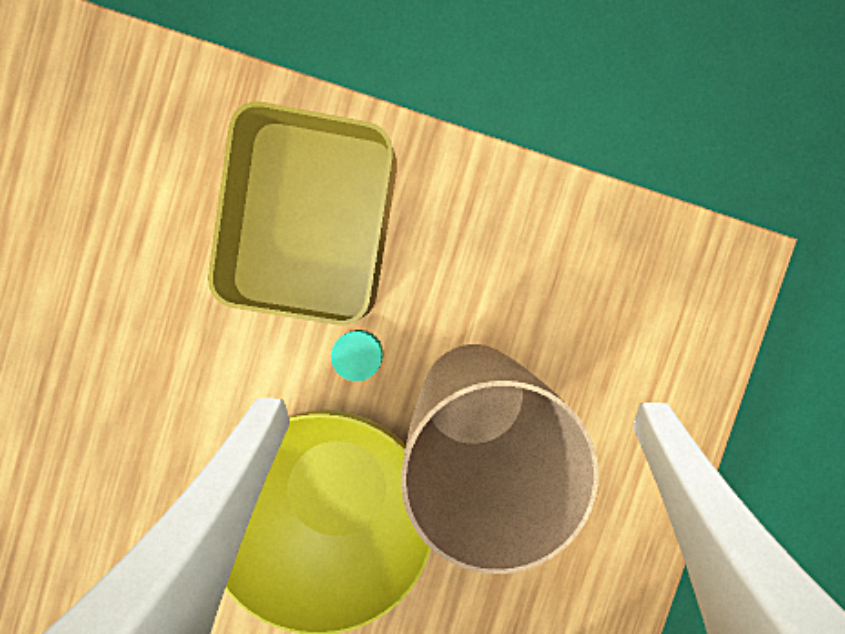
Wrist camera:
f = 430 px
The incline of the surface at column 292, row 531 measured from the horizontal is 34 degrees.
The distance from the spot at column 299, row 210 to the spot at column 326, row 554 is 27 centimetres.
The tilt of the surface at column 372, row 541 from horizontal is 36 degrees.
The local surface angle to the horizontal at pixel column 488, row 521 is 89 degrees.
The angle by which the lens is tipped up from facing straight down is 6 degrees.
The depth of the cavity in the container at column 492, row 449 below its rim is 14 centimetres.
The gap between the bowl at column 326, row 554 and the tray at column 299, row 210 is 6 centimetres.
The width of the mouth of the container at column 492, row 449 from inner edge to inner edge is 9 centimetres.
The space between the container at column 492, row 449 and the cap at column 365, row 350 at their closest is 4 centimetres.
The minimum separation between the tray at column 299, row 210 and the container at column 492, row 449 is 6 centimetres.
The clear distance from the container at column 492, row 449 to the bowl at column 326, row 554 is 1 centimetre.
